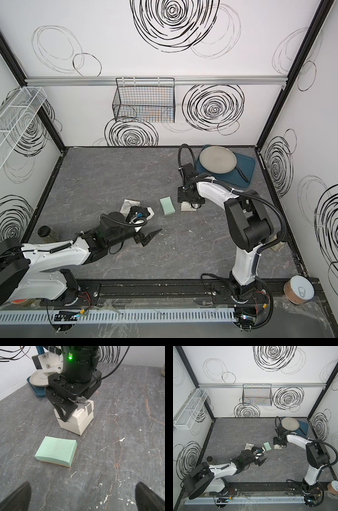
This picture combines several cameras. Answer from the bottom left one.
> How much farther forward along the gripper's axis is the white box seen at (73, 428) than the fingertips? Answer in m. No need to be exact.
0.18 metres
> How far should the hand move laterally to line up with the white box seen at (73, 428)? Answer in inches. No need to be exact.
Left 1 inch
